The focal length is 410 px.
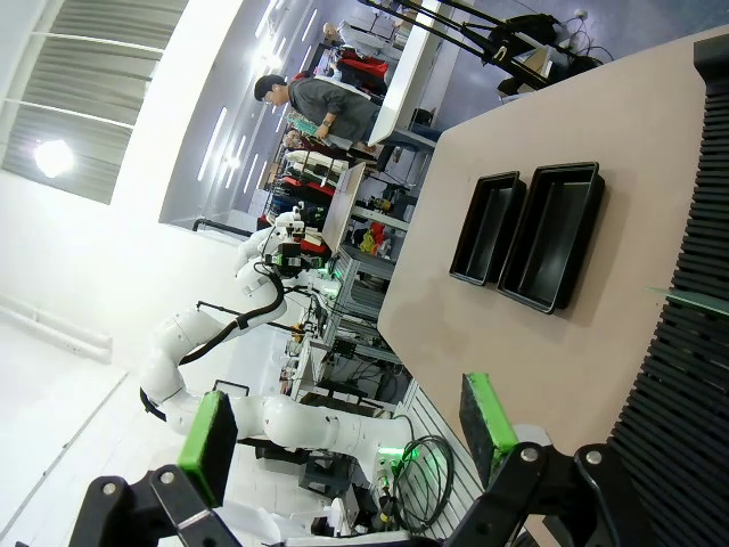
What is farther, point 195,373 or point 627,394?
point 195,373

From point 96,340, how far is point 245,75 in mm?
3801

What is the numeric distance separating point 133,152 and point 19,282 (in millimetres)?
2040

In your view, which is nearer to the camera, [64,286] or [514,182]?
[514,182]

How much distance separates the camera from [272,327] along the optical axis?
2.957 metres

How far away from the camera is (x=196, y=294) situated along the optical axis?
4.032m

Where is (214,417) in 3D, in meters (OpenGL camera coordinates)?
(-0.047, -0.041, -0.117)

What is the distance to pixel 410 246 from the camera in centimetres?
108.0

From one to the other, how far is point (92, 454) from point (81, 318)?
1.701 m

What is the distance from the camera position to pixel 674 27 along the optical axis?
1128 millimetres

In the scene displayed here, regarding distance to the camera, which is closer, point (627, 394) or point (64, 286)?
point (627, 394)

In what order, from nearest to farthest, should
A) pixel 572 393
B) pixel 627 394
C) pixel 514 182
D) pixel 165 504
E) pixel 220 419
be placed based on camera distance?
pixel 165 504, pixel 220 419, pixel 627 394, pixel 572 393, pixel 514 182

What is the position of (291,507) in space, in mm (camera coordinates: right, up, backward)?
(-680, -2015, -3290)

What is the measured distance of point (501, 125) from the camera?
0.755 meters

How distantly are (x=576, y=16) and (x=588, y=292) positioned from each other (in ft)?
7.764

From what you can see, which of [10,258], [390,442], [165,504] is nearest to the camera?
[165,504]

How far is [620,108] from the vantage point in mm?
426

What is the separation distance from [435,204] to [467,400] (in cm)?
91.1

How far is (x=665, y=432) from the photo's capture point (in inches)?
9.97

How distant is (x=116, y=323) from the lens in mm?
3860

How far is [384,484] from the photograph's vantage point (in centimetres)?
99.1

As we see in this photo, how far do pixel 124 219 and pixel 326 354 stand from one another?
2.520m

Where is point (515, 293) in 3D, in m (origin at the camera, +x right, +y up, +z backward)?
(0.196, -0.014, -0.522)
